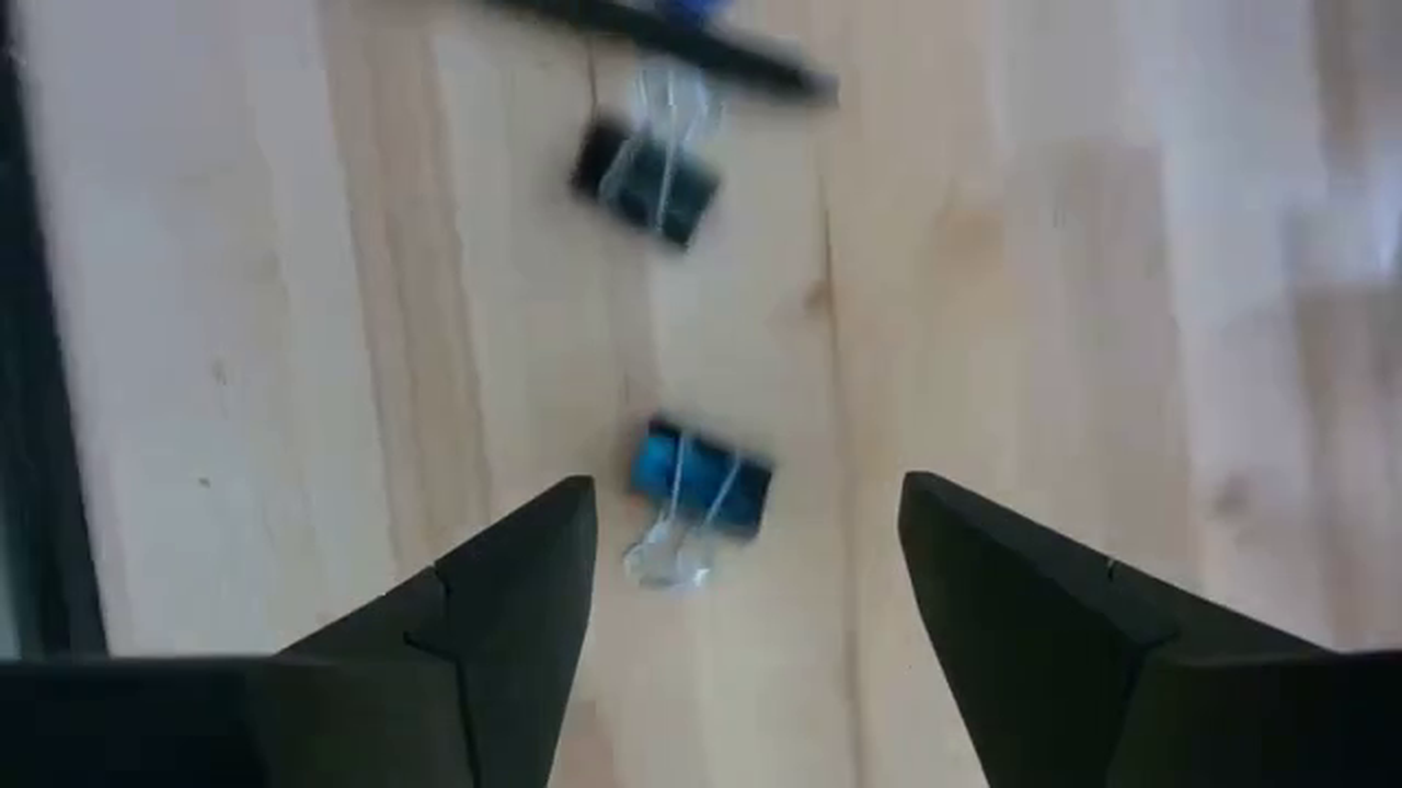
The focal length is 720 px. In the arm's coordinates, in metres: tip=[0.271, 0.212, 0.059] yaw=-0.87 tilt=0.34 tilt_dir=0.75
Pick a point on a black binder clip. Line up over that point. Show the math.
Black binder clip: at (704, 480)
Where the gripper would land: (747, 468)
Error right in the picture: about -0.010 m
Error up in the picture: about -0.002 m
Picture right, in the arm's axes = (cos(yaw), sin(yaw)) = (cos(-0.87), sin(-0.87)) = (0.645, -0.764)
Picture up, in the arm's axes = (-sin(yaw), cos(yaw)) = (0.764, 0.645)
Move = error right * picture right + error up * picture up = -0.010 * (0.645, -0.764) + (-0.002) * (0.764, 0.645) = (-0.008, 0.006) m
Goal = tip + move = (0.271, 0.212) + (-0.008, 0.006) = (0.263, 0.218) m
Length of the move = sqrt((-0.008)^2 + 0.006^2) = 0.010 m
Lined up before the move (within 0.02 m)? 0.010 < 0.02, so yes
